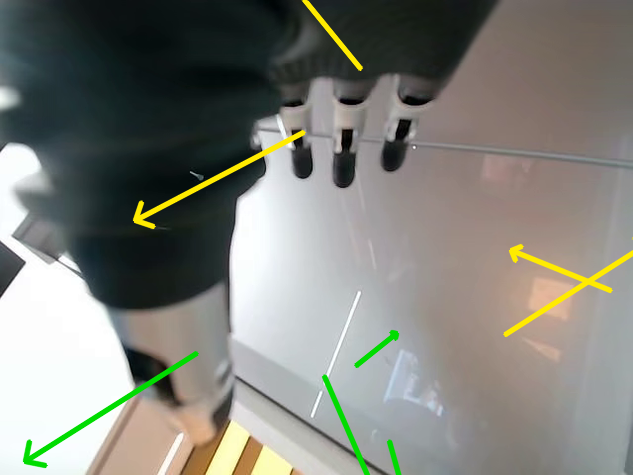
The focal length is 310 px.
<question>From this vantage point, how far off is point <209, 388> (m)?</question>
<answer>0.081m</answer>
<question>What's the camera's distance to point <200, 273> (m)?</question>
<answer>0.064m</answer>
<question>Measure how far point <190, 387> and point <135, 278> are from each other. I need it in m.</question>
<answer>0.034m</answer>
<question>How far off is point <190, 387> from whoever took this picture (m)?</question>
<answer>0.077m</answer>
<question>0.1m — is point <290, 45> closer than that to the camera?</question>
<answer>Yes</answer>
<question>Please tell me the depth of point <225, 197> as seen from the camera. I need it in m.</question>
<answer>0.061m</answer>
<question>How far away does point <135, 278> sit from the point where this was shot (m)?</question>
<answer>0.059m</answer>
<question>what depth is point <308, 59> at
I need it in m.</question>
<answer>0.069m</answer>
